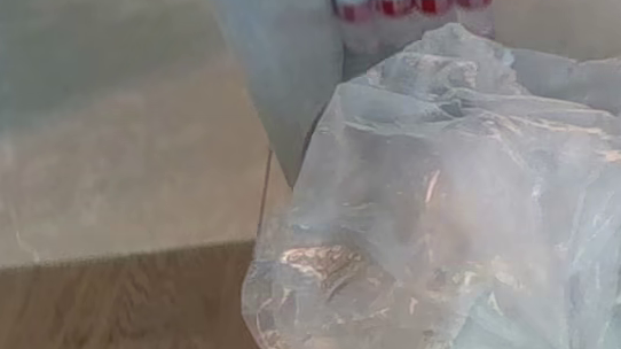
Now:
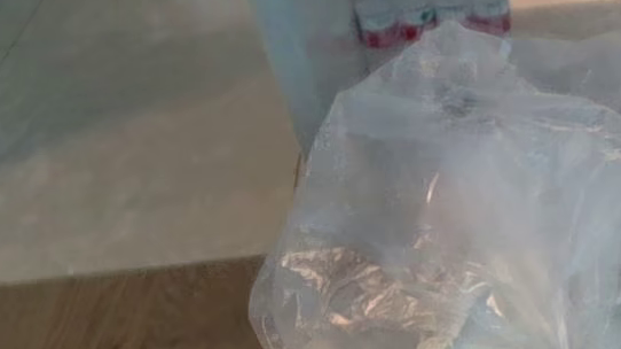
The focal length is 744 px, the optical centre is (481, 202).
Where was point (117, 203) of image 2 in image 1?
[85, 187]
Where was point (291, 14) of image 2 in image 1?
out of view
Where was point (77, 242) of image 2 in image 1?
[43, 229]
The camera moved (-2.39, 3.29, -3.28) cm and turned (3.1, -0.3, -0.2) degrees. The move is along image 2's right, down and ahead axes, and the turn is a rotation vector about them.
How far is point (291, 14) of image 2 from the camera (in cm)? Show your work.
Same point in image 1: out of view, so can't triangulate
Depth: about 76.1 cm
